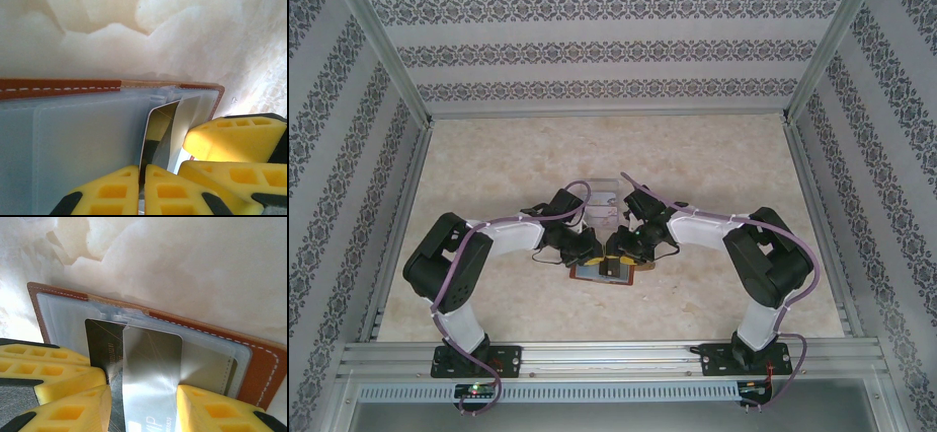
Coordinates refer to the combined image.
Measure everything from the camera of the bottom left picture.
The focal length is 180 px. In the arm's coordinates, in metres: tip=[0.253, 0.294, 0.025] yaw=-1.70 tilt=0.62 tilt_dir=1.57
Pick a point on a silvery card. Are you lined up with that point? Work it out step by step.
Silvery card: pixel (152, 365)
Spot straight below the gripper: (149, 387)
Gap right in the image ≈ 0.001 m
Gap up in the image ≈ 0.014 m
Image right, in the arm's axes = (cos(yaw), sin(yaw)) = (cos(-1.70), sin(-1.70)) = (-0.129, -0.992)
Image up, in the arm's axes = (-sin(yaw), cos(yaw)) = (0.992, -0.129)
Move = gap right × image right + gap up × image up = 0.001 × (-0.129, -0.992) + 0.014 × (0.992, -0.129) = (0.014, -0.003) m
New position = tip + move = (0.253, 0.294) + (0.014, -0.003) = (0.267, 0.291) m
Length of the move = √(0.014² + (-0.003)²) = 0.014 m
Lined up (within 0.02 m)? 0.014 < 0.02, so yes
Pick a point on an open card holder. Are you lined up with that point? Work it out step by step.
Open card holder: pixel (264, 369)
Spot straight below the gripper: (149, 387)
Gap right in the image ≈ 0.046 m
Gap up in the image ≈ 0.029 m
Image right, in the arm's axes = (cos(yaw), sin(yaw)) = (cos(-1.70), sin(-1.70)) = (-0.129, -0.992)
Image up, in the arm's axes = (-sin(yaw), cos(yaw)) = (0.992, -0.129)
Move = gap right × image right + gap up × image up = 0.046 × (-0.129, -0.992) + 0.029 × (0.992, -0.129) = (0.023, -0.049) m
New position = tip + move = (0.253, 0.294) + (0.023, -0.049) = (0.276, 0.245) m
Length of the move = √(0.023² + (-0.049)²) = 0.054 m
Lined up (within 0.02 m)? 0.054 ≥ 0.02, so no
